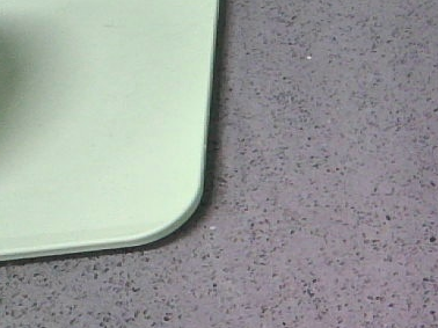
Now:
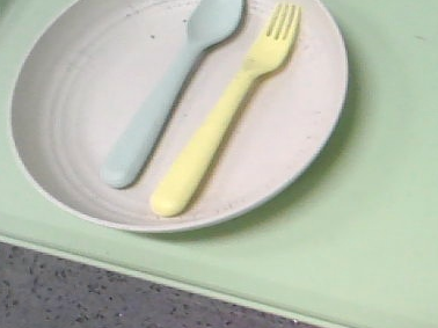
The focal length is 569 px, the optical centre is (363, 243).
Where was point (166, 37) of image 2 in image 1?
out of view
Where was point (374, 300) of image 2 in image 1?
[87, 223]
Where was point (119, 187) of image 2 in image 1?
out of view
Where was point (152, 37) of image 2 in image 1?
out of view
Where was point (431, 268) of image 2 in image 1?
[138, 182]
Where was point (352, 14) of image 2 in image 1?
[41, 24]
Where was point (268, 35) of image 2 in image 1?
out of view
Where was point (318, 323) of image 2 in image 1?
[27, 254]
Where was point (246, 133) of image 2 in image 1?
out of view
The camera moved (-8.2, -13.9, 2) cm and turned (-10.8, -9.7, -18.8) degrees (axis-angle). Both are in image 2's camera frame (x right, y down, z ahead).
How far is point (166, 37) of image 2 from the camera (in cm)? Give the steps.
Match in image 1: out of view, so can't triangulate
Estimated depth ≈ 37.9 cm
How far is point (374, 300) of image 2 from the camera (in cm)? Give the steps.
Match in image 1: (87, 223)
Lens distortion: small
Corrected for the turn = (87, 223) rotated by (10.8, 9.7, 18.8) degrees = (226, 49)
Disparity in y = 49 - 300 = -251 px
Pixels from centre = 49 - 243 = -194 px
Depth = (focal length · move down - pixels from centre · move ahead) / disparity = (569 · (-13.9) - (-194) · 2) / (-251) = (-7909.1 - (-388)) / (-251) = -7521.1 / (-251) = 30.0 cm
